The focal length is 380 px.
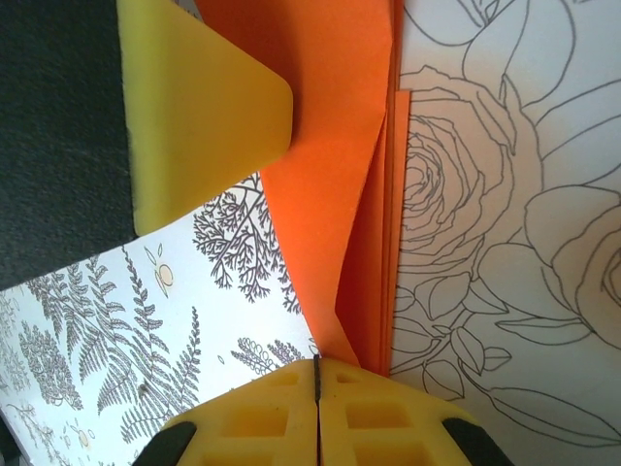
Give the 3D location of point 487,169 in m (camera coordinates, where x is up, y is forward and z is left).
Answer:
(0.011, 0.065, -0.030)

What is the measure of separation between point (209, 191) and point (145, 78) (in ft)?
0.065

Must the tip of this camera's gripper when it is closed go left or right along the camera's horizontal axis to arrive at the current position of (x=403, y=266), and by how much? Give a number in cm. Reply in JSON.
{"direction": "right", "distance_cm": 1.7}

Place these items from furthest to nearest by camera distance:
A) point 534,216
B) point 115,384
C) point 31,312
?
1. point 31,312
2. point 115,384
3. point 534,216

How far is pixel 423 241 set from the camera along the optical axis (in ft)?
0.244

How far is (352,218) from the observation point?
0.078 m

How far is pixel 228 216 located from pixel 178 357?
0.202ft

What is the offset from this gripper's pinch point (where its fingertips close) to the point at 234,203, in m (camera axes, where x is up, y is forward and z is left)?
(0.043, 0.009, 0.022)

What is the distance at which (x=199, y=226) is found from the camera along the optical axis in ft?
0.367

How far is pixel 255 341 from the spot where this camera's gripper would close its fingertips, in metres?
0.024

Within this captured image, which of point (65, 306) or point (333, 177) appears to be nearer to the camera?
point (333, 177)

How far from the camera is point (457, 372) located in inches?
2.97

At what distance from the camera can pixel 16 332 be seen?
23.4cm

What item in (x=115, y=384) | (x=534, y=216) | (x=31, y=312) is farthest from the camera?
(x=31, y=312)

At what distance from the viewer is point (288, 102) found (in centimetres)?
7.8

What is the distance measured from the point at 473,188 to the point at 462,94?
0.054 ft

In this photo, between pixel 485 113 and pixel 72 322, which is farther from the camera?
pixel 72 322

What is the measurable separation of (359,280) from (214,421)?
38 mm

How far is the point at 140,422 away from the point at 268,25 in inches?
6.39

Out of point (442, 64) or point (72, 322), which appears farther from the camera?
point (72, 322)

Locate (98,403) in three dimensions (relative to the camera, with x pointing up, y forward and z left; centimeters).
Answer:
(-8.3, 18.2, 10.5)

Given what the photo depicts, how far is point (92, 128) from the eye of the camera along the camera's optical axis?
50 mm

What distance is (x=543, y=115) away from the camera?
59 millimetres

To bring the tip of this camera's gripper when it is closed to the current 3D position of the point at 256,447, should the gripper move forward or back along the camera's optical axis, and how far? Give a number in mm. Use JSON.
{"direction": "back", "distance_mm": 36}

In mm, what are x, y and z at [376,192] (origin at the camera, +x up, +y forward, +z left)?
(8, 74, -12)

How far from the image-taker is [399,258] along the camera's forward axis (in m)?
0.078
